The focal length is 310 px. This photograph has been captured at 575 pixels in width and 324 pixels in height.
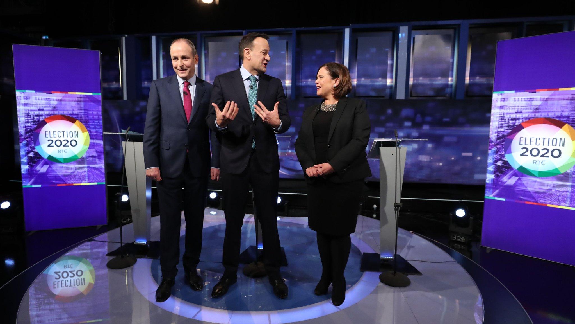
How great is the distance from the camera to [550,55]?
117 inches

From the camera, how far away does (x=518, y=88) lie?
3.13 meters

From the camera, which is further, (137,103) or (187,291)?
(137,103)

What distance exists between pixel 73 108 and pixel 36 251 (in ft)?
5.25

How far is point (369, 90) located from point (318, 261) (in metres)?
3.66

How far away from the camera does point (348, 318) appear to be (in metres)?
1.98

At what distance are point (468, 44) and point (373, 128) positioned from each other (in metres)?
2.07

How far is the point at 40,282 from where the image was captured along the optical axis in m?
2.46

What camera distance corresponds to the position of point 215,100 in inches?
83.9

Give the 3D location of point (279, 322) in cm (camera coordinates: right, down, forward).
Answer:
(-5, 100, 194)

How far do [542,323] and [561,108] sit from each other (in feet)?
6.55

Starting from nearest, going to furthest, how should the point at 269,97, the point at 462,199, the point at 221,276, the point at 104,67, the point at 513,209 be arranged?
the point at 269,97
the point at 221,276
the point at 513,209
the point at 462,199
the point at 104,67

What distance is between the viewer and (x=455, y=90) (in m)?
5.27

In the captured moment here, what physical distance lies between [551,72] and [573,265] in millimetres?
1855

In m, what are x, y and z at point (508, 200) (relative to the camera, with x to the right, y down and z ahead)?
(2.31, 0.40, 3.25)

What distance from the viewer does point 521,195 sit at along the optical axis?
3.17 meters

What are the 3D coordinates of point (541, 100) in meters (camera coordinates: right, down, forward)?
(2.47, -0.59, 3.02)

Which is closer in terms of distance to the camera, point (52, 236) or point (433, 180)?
point (52, 236)

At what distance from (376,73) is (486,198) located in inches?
116

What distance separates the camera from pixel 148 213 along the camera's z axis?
10.4 feet

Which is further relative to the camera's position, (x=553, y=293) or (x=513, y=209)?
(x=513, y=209)

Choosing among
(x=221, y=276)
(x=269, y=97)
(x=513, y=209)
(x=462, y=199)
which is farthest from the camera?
(x=462, y=199)

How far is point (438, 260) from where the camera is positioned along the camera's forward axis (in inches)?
118
